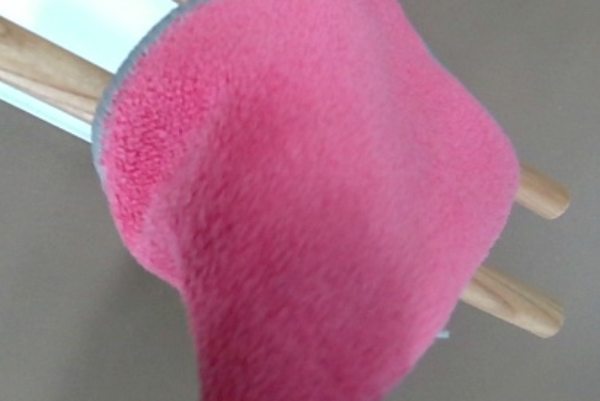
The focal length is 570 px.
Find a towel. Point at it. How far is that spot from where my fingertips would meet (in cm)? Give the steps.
Where the fingertips would meet: at (261, 386), depth ≈ 16.4 cm
Towel: at (308, 212), depth ≈ 10.6 cm
Forward = object depth - fingertip depth = 10.6 - 16.4 = -5.8 cm
Right of the fingertips ≈ 1.2 cm
Down from the fingertips ≈ -5.5 cm
Total distance = √(forward² + right² + down²) = √((-5.8)² + 1.2² + (-5.5)²) = 8.1 cm
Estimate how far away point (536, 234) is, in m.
0.344
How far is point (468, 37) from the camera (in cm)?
30.3
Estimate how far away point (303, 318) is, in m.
0.100
